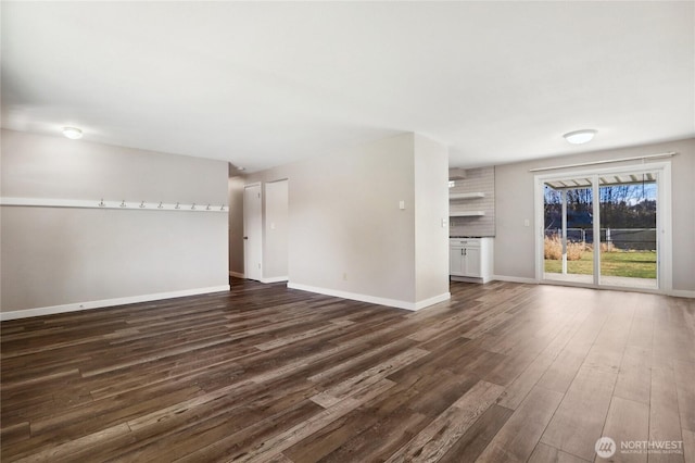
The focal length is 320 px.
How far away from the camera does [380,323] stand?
374 centimetres

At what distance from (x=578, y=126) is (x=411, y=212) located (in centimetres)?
248

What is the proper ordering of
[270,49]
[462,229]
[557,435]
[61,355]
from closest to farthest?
[557,435]
[270,49]
[61,355]
[462,229]

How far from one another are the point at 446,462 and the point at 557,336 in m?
2.43

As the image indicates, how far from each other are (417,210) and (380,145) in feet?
3.75

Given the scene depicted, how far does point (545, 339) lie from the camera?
3.13 meters

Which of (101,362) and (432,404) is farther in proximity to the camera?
(101,362)

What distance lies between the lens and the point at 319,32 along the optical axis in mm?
2182

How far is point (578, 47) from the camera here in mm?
2373

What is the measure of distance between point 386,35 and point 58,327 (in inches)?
184

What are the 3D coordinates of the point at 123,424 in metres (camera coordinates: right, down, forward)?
(-1.29, 1.11, 1.81)

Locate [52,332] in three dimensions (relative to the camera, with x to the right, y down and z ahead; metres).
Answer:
(-3.29, 1.12, 3.53)

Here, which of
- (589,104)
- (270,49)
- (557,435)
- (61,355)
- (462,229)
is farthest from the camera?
(462,229)

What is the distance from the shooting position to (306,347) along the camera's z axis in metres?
2.99

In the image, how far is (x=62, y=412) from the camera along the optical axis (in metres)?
1.94

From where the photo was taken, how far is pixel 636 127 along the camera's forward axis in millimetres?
4266

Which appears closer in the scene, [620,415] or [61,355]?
[620,415]

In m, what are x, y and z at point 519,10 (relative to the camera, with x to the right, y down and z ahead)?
(1.08, -1.38, 1.97)

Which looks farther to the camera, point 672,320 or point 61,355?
point 672,320

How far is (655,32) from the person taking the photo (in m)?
2.21

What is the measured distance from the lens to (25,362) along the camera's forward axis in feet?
8.85

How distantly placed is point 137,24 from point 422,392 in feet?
10.2

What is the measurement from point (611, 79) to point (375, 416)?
350cm
